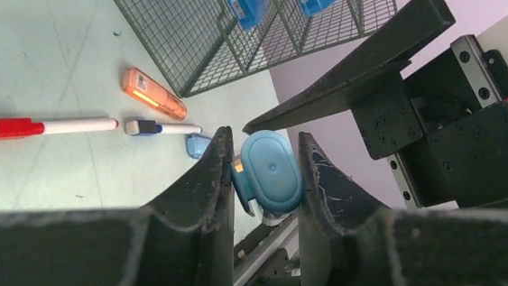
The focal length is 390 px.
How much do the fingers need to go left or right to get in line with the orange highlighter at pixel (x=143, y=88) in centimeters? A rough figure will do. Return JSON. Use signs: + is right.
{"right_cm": -13}

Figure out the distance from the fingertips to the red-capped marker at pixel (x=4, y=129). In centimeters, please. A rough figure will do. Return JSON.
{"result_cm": 19}

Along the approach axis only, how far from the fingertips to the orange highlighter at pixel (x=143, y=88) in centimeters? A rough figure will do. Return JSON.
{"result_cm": 16}

